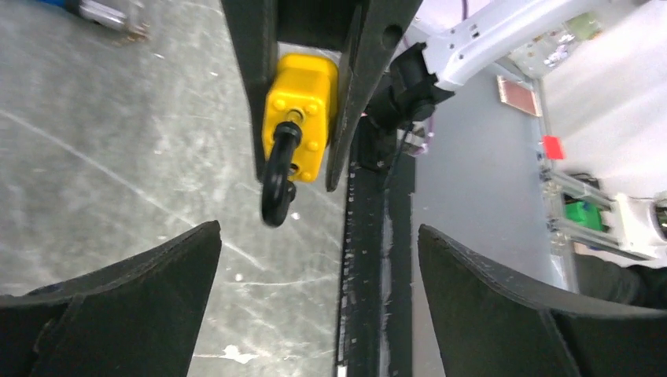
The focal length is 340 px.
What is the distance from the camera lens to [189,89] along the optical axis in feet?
1.411

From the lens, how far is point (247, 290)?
0.396 metres

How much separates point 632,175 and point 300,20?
2.269m

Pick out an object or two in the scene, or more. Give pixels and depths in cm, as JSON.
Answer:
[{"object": "padlock", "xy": [299, 110], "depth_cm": 12.9}]

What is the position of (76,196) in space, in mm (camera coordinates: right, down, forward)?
(-259, 6, 341)

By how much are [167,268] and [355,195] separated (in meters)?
0.415

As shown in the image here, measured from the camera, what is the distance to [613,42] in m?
1.042

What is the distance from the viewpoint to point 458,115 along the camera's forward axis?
0.688m

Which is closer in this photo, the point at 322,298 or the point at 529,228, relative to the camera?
the point at 322,298

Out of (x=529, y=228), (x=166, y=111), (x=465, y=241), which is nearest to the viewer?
(x=166, y=111)

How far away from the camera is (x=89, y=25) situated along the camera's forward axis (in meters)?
0.392

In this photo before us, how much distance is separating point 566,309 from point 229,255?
1.240 feet

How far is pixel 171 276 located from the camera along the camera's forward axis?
10.4cm

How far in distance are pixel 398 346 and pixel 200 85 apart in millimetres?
441

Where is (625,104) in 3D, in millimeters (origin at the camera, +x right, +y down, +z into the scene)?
(1143, -338, 1310)

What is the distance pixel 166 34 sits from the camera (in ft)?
1.426

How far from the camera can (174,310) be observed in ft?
0.345

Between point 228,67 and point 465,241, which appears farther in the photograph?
point 465,241
